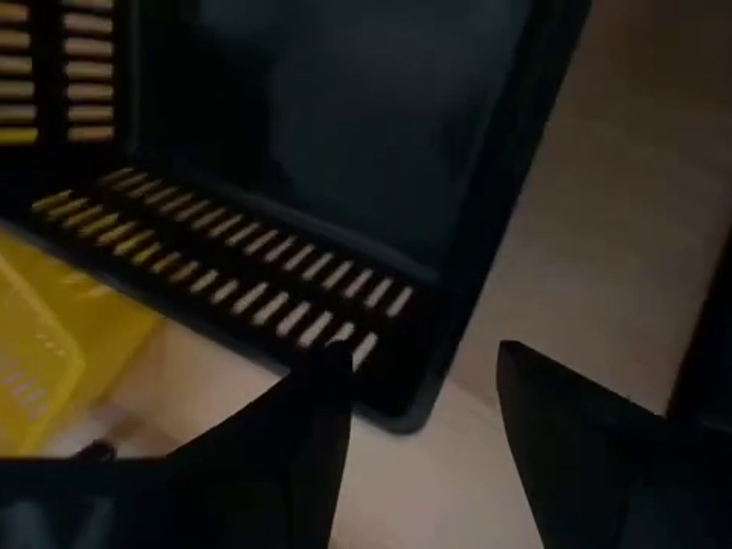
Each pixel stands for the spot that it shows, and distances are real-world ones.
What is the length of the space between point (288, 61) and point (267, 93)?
0.041 feet

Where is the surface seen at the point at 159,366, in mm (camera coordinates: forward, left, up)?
(227, 93, -42)

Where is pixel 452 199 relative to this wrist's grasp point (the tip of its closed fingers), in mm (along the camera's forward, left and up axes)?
(32, -9, 42)

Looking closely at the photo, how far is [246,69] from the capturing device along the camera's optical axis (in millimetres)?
156

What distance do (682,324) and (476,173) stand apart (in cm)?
6.8

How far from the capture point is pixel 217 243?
6.14 inches

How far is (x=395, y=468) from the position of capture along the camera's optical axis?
0.189 meters

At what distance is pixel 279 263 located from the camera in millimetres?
151

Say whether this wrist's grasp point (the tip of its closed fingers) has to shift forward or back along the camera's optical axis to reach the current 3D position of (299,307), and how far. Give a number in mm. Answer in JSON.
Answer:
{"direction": "forward", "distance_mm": 30}

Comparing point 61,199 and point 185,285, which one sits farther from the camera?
point 61,199

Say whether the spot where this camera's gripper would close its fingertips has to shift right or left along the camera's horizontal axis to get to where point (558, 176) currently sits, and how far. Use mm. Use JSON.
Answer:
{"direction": "right", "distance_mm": 35}

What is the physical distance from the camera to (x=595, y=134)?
0.395 feet

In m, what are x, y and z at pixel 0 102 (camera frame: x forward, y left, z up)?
(0.151, 0.109, 0.051)

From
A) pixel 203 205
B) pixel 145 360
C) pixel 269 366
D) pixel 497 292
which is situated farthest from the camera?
pixel 145 360

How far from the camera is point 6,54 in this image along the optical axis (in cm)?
14.9

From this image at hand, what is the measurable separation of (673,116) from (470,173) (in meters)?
0.050

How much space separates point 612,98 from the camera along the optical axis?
0.116 m

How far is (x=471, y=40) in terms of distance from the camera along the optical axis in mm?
125

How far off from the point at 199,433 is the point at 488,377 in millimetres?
145

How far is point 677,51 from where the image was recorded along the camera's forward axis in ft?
0.352

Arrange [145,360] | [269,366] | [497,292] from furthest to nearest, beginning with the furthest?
[145,360] > [497,292] > [269,366]

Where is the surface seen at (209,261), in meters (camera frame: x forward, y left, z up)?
(0.149, 0.046, 0.004)

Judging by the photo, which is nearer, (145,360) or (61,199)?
(61,199)

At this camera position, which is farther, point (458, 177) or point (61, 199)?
point (61, 199)

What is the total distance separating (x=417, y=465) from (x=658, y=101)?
5.59 inches

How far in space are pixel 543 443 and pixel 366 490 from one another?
13.6 centimetres

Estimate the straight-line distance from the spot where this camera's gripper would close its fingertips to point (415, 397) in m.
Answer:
0.011
